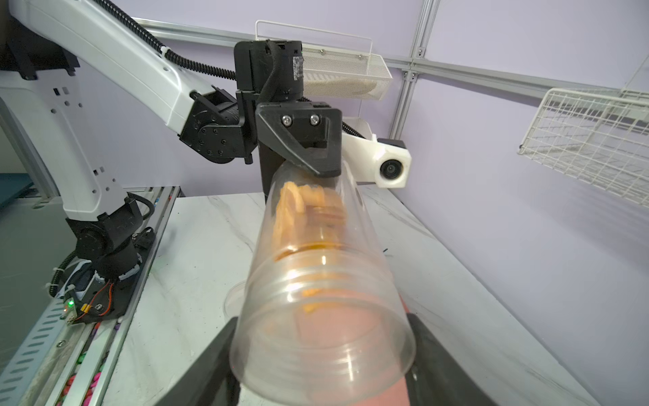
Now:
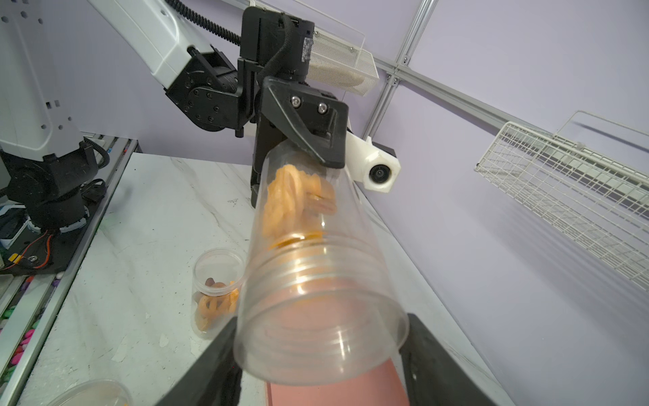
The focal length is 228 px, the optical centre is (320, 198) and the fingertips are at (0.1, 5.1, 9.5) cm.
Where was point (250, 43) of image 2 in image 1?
[245, 75]
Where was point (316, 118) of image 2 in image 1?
[310, 131]
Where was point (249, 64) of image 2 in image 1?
[246, 94]
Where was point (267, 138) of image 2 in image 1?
[269, 160]
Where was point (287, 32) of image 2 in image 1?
[274, 56]
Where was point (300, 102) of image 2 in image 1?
[291, 120]
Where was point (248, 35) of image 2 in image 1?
[242, 68]
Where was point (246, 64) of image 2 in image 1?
[244, 95]
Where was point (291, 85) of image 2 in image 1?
[282, 105]
